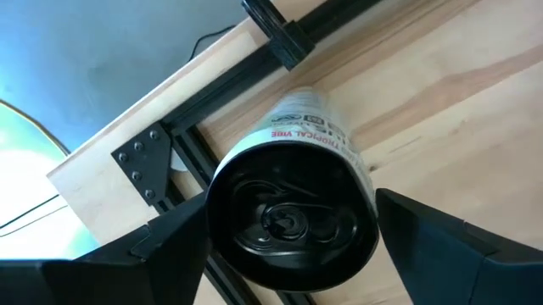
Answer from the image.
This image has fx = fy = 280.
Which way is the black frame rail at x=280, y=34 from the hand, and how far along each of the hand's axes? I'd say 0.006 meters left, 0.069 meters up and 0.107 meters forward.
